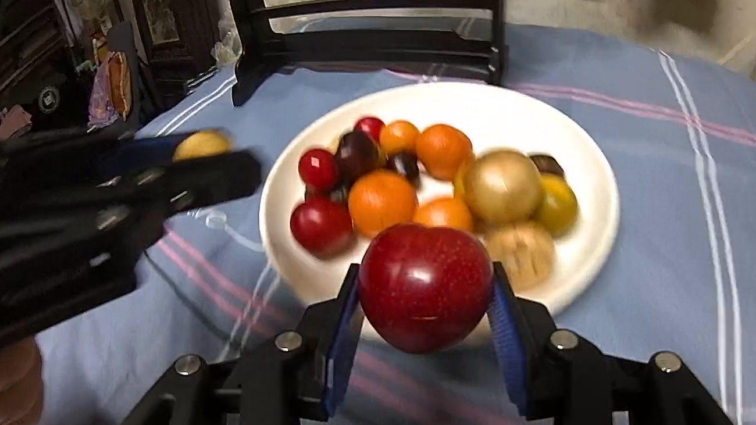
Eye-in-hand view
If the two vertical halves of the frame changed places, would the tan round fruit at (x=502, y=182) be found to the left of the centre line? yes
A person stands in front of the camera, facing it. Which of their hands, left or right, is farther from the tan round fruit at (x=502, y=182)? right
